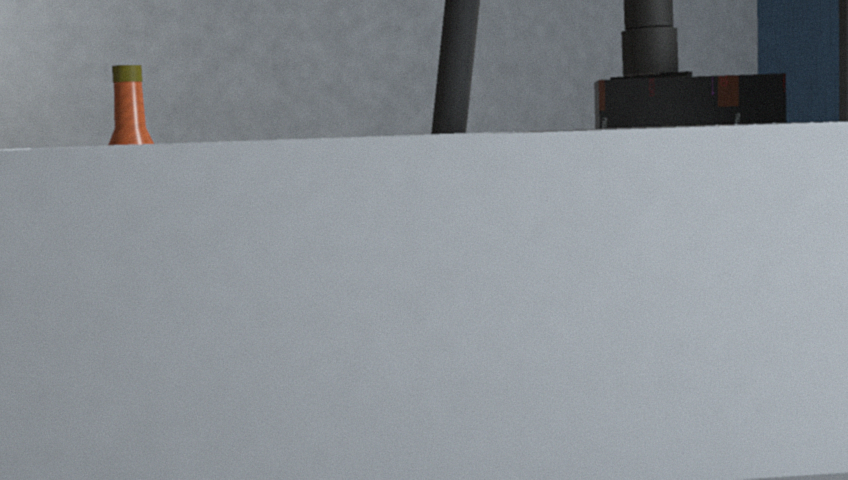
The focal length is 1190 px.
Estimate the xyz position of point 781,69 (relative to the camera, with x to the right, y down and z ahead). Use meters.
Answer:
(1.456, -0.695, 4.846)

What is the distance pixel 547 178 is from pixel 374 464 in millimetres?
201

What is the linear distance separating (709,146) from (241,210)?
0.932 ft

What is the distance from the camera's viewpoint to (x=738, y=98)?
1251 millimetres

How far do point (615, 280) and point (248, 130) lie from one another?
3153 millimetres

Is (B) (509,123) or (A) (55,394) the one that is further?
(B) (509,123)

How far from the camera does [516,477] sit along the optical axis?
72.8 cm

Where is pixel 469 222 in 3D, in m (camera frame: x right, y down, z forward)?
(0.027, -0.010, 0.711)

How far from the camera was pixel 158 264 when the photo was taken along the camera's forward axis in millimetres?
694

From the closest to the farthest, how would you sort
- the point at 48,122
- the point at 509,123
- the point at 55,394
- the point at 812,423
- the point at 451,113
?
1. the point at 55,394
2. the point at 812,423
3. the point at 451,113
4. the point at 48,122
5. the point at 509,123

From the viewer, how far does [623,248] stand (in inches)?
28.44

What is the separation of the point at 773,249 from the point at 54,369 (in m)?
0.438

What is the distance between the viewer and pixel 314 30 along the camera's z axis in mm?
3881

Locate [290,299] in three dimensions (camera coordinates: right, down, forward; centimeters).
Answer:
(-7.9, 3.5, 70.4)

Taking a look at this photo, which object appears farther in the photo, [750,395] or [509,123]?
[509,123]

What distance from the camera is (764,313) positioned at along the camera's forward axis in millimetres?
735

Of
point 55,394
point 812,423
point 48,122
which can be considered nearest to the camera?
point 55,394

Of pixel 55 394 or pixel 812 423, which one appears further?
pixel 812 423

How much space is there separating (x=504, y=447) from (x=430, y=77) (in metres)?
3.467

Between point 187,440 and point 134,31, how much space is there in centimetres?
304.8

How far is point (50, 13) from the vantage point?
3.438 m

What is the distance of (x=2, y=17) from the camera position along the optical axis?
11.054ft

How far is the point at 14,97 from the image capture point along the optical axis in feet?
11.153
